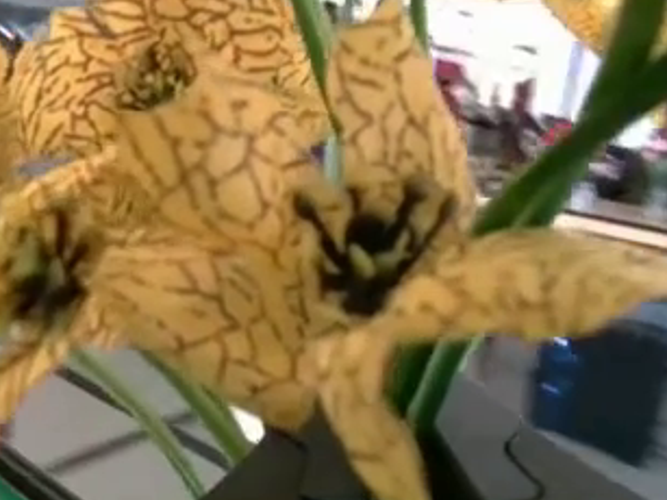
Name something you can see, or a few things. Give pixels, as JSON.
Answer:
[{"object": "blossoms", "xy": [253, 194]}]

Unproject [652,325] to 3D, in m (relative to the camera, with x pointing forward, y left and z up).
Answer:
(2.690, -1.181, -0.280)

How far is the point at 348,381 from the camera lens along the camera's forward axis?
0.073 metres

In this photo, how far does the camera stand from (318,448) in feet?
0.235

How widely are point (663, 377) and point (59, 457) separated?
6.925ft

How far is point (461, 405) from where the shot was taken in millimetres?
82

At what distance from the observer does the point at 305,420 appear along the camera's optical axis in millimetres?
79

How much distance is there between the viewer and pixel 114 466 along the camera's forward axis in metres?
2.148

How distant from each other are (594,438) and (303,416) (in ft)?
9.651

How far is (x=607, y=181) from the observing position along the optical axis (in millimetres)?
3079

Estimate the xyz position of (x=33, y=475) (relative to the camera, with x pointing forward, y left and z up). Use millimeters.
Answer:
(645, 284, -212)

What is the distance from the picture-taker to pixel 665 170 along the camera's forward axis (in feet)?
9.769

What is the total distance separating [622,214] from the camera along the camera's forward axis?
2.848 meters
